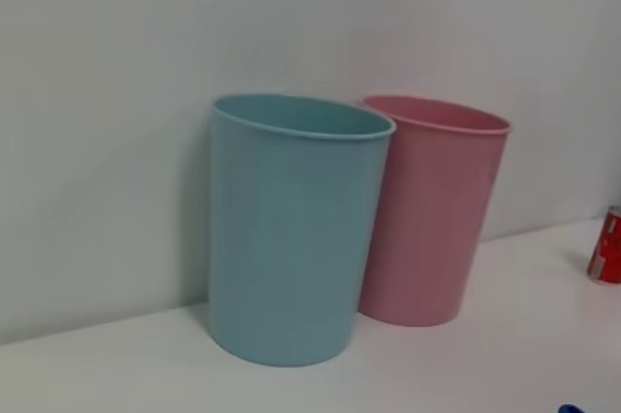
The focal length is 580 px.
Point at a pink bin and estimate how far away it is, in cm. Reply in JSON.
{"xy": [433, 212], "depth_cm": 57.7}
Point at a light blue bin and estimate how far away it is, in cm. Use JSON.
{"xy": [291, 226], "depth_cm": 47.0}
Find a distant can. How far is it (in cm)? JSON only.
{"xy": [617, 244], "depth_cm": 79.2}
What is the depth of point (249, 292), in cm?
50.5
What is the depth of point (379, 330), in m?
0.620
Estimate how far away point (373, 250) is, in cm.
61.2
